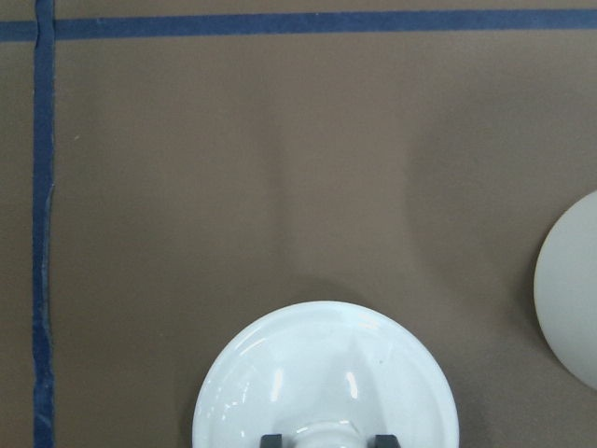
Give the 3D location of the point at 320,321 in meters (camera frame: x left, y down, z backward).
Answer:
(-0.009, 0.039, -0.177)

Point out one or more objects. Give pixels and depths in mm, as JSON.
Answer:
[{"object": "lid", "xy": [271, 373], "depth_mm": 178}]

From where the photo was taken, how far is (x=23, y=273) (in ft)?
0.654

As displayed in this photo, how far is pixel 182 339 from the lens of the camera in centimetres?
19.8

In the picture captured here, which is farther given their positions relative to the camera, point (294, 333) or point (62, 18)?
point (62, 18)

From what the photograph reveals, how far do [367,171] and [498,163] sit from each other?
6.1 centimetres

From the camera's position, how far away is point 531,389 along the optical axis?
0.650 ft

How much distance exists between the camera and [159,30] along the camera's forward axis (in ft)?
0.661

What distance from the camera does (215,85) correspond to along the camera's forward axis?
0.660 ft

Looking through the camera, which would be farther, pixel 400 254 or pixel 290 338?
pixel 400 254

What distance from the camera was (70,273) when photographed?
200 millimetres

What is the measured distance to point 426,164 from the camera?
200 mm

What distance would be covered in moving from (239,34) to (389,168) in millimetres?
94

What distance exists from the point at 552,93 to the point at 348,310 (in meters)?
0.140

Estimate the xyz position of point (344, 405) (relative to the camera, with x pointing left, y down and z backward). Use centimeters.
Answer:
(-1.9, 7.3, -17.6)

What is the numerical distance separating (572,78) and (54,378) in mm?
278

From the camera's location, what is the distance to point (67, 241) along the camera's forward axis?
20.0 centimetres
